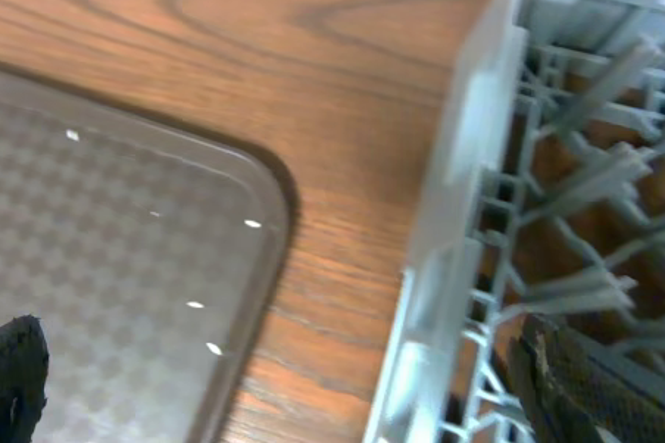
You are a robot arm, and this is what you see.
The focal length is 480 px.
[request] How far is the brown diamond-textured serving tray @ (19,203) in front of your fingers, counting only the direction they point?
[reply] 19.8 cm
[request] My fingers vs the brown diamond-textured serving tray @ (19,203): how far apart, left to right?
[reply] 16.3 cm left
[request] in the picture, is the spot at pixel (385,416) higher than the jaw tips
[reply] no
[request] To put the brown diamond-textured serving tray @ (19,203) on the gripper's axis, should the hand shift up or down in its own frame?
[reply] down
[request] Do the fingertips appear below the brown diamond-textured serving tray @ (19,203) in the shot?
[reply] yes
